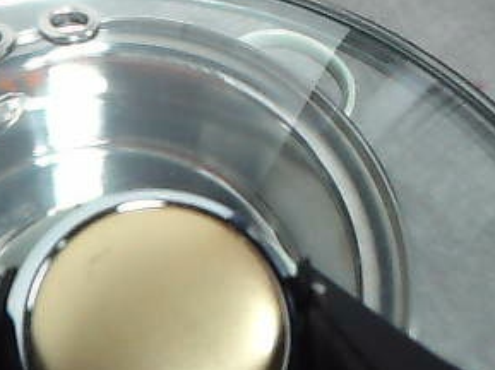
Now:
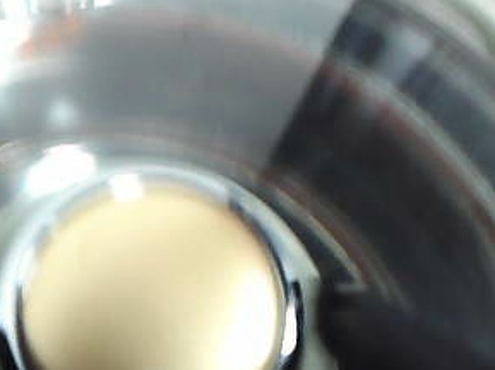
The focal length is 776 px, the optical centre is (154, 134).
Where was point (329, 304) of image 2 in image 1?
on the gripper
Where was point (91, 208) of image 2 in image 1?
moved
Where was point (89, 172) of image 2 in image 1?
[99, 137]
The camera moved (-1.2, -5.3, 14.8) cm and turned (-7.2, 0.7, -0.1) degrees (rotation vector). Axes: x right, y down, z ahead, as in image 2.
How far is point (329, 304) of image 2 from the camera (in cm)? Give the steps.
In image 1: it moves with the camera, so can't triangulate
Estimated depth ≈ 12.6 cm
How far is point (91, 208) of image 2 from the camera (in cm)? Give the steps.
In image 1: it moved, so can't triangulate
Estimated depth ≈ 12.4 cm
